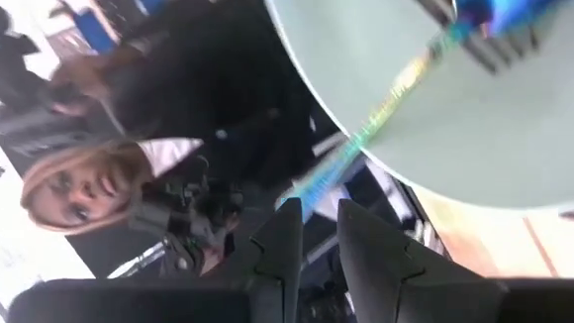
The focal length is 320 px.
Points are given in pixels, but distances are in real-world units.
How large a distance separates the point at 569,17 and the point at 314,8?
0.105 metres

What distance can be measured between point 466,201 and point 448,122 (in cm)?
4.2

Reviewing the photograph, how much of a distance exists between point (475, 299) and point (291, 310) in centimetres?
4.5

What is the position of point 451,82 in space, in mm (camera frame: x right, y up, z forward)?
(74, 35, 141)

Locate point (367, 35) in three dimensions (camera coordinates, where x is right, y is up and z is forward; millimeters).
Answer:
(42, 66, 165)

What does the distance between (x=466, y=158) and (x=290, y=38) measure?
104 millimetres

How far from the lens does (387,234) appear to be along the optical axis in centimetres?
7.7

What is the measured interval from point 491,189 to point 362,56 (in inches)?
3.66

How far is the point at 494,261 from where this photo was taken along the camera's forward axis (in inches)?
9.30

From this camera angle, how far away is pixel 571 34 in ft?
0.371

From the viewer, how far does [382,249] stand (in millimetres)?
69

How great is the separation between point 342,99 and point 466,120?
0.198ft

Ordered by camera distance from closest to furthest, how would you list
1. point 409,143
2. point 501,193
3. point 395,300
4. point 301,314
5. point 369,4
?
point 395,300 < point 501,193 < point 409,143 < point 369,4 < point 301,314

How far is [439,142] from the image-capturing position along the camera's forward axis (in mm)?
131

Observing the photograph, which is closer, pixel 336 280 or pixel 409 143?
pixel 409 143

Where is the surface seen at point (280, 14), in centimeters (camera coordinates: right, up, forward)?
(-0.3, 7.6, 16.3)

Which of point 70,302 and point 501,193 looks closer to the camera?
point 70,302

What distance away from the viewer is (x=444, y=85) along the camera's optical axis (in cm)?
14.3

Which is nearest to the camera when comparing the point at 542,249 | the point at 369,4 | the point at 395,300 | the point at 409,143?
the point at 395,300

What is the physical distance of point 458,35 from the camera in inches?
5.53

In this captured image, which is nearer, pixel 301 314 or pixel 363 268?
pixel 363 268

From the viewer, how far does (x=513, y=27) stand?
0.403 feet

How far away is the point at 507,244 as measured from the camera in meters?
0.215
